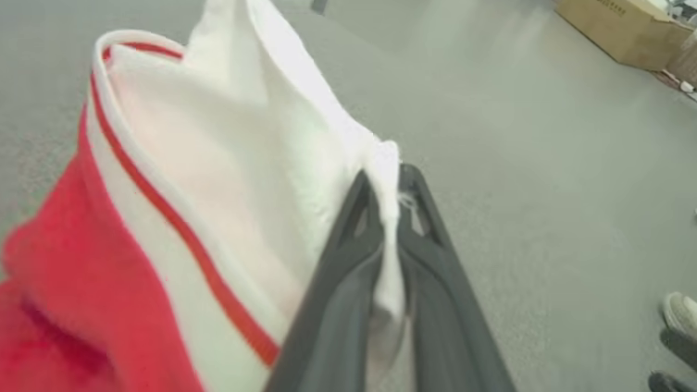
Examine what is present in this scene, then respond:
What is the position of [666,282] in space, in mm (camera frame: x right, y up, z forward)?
(685, -188, 942)

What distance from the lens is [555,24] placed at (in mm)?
2195

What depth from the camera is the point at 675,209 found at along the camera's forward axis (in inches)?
47.34

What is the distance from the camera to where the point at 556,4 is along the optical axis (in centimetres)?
251.2

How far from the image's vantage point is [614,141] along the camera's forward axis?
4.558ft

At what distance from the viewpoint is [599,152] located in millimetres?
1285

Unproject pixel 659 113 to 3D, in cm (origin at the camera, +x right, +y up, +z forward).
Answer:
(130.7, 34.5, 178.7)

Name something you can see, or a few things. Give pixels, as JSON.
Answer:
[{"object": "white cloth", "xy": [224, 141]}]

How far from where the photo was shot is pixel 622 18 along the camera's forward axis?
203.4cm

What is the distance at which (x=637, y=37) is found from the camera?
6.531 feet

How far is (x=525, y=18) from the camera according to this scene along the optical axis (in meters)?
2.082
